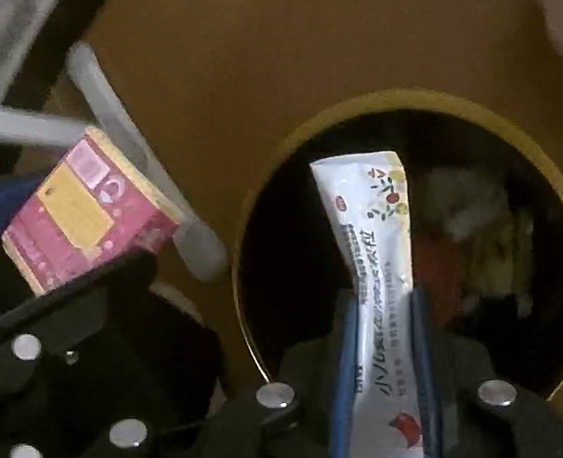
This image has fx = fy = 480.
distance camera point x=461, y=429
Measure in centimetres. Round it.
7 cm.
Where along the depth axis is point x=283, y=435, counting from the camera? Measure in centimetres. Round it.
8 cm.
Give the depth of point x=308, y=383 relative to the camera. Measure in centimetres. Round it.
9 cm.
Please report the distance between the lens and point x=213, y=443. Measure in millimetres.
68 mm.
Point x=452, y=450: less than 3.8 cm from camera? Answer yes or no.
No.
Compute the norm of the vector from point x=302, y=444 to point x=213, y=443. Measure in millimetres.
15 mm.
